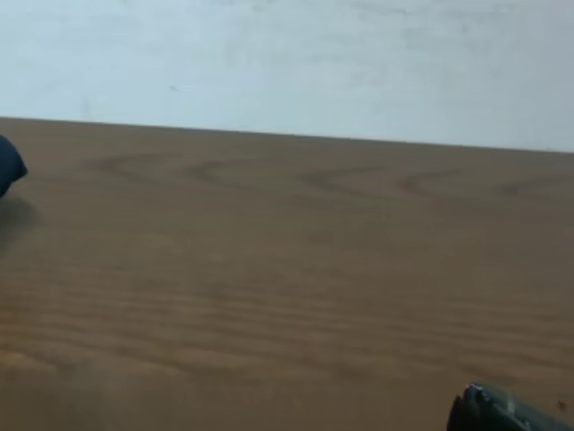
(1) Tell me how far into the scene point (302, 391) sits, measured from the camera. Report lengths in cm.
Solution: 32.2
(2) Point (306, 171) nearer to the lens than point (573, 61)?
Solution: yep
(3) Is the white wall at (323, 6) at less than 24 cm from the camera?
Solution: nope
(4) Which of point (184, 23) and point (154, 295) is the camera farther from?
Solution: point (184, 23)
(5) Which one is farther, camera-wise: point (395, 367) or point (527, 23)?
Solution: point (527, 23)
